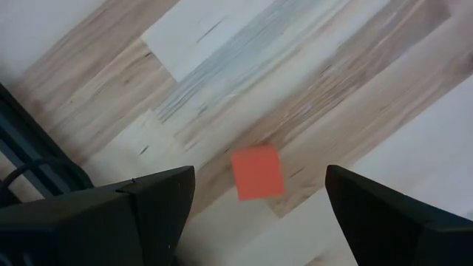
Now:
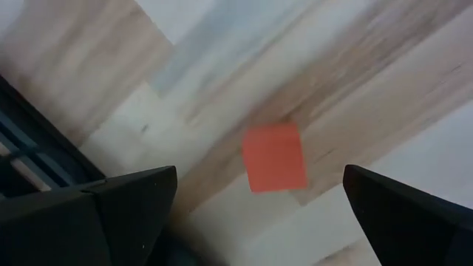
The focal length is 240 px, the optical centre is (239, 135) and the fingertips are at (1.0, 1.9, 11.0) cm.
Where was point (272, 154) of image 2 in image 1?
[257, 166]
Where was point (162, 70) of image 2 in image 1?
[165, 101]
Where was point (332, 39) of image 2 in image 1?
[301, 81]
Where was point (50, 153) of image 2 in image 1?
[54, 166]
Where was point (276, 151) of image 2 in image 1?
[260, 164]
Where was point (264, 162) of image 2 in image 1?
[251, 173]
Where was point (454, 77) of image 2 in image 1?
[383, 114]
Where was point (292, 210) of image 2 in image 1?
[271, 222]
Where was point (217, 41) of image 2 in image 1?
[214, 80]
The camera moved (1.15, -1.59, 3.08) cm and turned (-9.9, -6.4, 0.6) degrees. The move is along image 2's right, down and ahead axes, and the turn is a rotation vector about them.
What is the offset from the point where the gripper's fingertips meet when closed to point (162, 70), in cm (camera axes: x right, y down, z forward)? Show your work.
Match in image 1: (165, 101)
Lens distortion: small
Without the rotation = (165, 101) rotated by (9.9, 6.4, -0.6) degrees = (191, 59)
Shift in x = 191 − 162 = 29 px
Pixels from centre = 191 − 239 = -48 px
Depth = (focal length × move right − pixels from centre × move ahead) / shift = (240 × 1.15 − (-48) × 3.08) / 29 = (276 − (-147.84)) / 29 = 423.84 / 29 = 14.6 cm
Right of the camera = (x − centre x) × depth / focal length = (162 − 239) × 14.6 / 240 = -4.7 cm
Down from the camera = (y − centre y) × depth / focal length = (70 − 135) × 14.6 / 240 = -4.0 cm
Offset = (right, down, depth) − fingertips = (-4.7, -4.0, 14.6) − (1.0, 1.9, 11.0) = (-5.7, -5.9, 3.6) cm
Would closing now pinch that exact spot? no
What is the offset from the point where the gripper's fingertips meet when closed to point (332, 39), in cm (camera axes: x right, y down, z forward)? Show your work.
Match in image 1: (301, 81)
Lens distortion: small
Without the rotation = (301, 81) rotated by (9.9, 6.4, -0.6) degrees = (334, 31)
Shift in y = 31 − 39 = -8 px, too small to triangulate
Depth ≈ 13.0 cm
Right of the camera = (x − centre x) × depth / focal length = (332 − 239) × 13.0 / 240 = 5.0 cm
Down from the camera = (y − centre y) × depth / focal length = (39 − 135) × 13.0 / 240 = -5.2 cm
Offset = (right, down, depth) − fingertips = (5.0, -5.2, 13.0) − (1.0, 1.9, 11.0) = (4.0, -7.1, 2.0) cm
Would closing now pinch that exact spot? no
